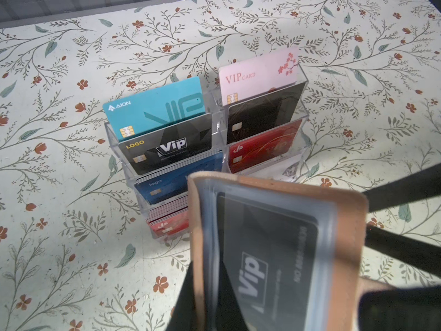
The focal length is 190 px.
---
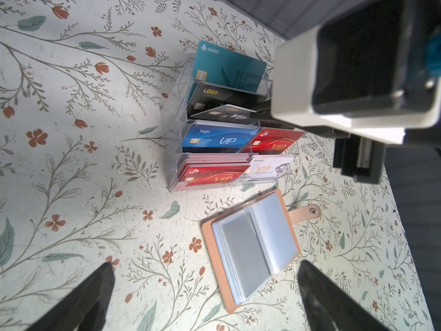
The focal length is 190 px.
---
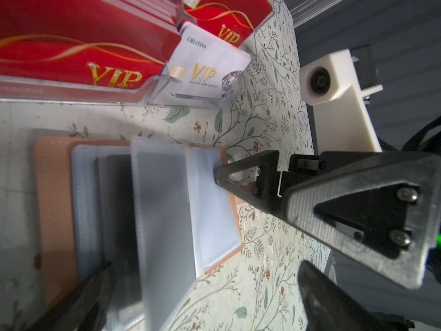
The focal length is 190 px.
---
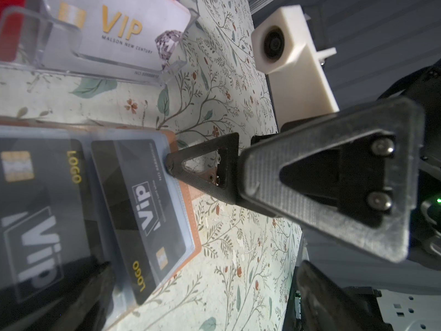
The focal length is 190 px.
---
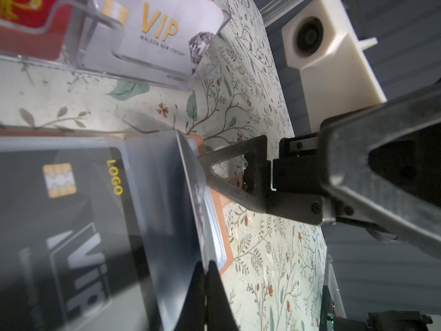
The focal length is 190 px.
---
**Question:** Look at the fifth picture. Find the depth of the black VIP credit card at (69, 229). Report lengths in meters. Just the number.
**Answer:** 0.061

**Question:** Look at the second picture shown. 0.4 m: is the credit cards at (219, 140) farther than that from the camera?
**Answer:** no

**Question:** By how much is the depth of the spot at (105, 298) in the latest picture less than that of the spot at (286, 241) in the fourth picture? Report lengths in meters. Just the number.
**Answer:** 0.373

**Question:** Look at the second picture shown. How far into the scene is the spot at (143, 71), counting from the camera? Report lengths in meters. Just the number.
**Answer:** 0.247

